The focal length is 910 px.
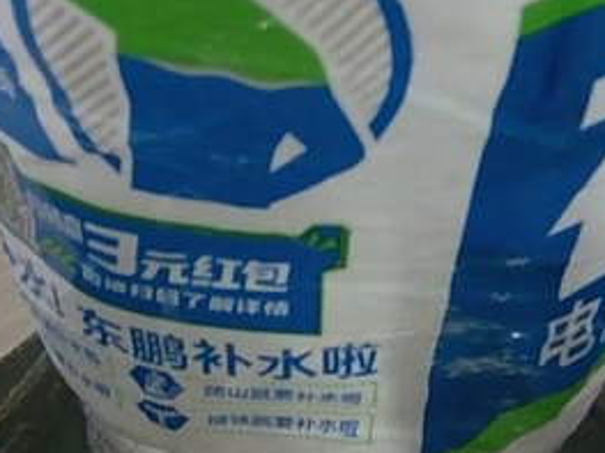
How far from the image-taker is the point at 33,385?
0.106 meters

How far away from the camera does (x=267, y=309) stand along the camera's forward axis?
6.9 cm

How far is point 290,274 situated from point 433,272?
0.010 meters

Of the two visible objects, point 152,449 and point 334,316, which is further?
point 152,449

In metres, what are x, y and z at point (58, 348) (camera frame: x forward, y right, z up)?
(0.081, -0.021, -0.011)

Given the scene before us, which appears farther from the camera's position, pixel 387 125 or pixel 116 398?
pixel 116 398

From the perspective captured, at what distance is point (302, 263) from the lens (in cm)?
6.5

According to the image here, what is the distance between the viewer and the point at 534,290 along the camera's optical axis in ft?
0.226

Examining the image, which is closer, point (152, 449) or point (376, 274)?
point (376, 274)

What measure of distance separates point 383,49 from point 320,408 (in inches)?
1.45

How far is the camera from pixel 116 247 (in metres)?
0.066

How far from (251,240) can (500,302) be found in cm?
2.0

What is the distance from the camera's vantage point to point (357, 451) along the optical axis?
8.6 cm

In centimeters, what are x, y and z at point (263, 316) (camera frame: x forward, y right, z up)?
(7.0, -0.3, -0.7)

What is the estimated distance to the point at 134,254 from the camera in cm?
6.6

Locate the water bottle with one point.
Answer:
[295, 111]

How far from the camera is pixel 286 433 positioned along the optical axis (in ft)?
0.272

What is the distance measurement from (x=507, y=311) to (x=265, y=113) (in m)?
0.026
